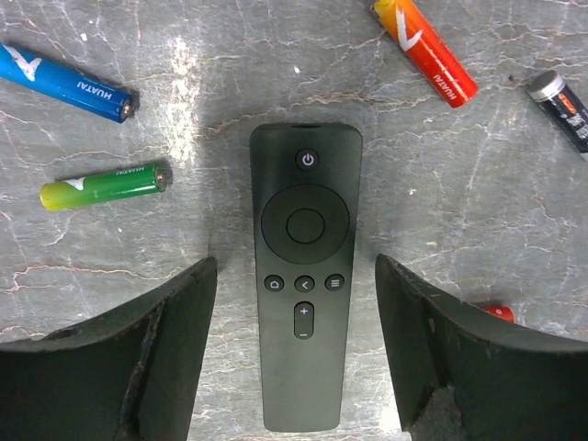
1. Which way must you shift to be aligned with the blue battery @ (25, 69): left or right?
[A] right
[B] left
B
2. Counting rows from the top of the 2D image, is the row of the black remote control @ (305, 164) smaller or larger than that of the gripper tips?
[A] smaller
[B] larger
A
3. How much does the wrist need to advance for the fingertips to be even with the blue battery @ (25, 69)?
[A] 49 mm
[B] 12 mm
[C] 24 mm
C
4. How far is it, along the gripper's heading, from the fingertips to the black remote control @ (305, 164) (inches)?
0.4 in
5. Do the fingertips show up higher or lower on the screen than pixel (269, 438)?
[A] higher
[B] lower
A
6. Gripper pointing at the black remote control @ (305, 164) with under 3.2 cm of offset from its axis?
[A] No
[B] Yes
A
